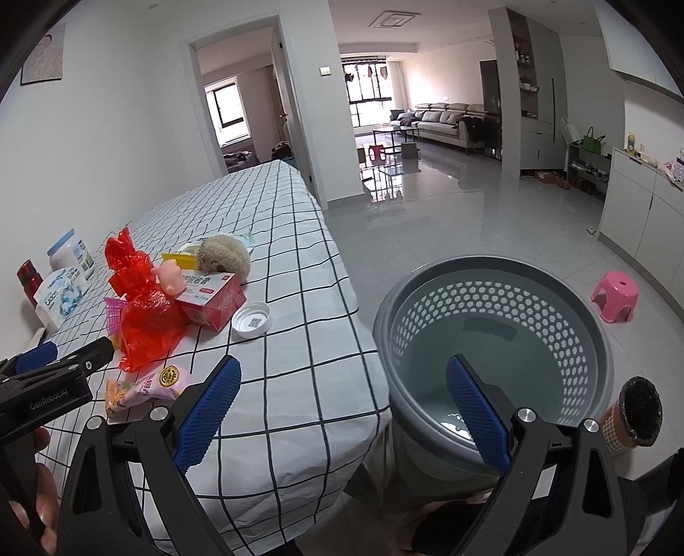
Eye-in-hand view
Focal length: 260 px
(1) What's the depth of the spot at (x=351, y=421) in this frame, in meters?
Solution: Roughly 0.160 meters from the viewpoint.
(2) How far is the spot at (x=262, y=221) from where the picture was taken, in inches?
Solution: Its depth is about 17.2 inches.
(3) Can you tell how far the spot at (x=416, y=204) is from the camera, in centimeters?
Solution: About 219.3 centimeters.
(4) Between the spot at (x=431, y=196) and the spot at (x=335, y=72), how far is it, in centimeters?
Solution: Close to 145.6 centimeters.
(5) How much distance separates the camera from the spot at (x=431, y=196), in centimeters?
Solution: It's 230.6 centimeters away.
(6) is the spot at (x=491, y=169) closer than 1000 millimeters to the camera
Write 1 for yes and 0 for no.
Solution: 0
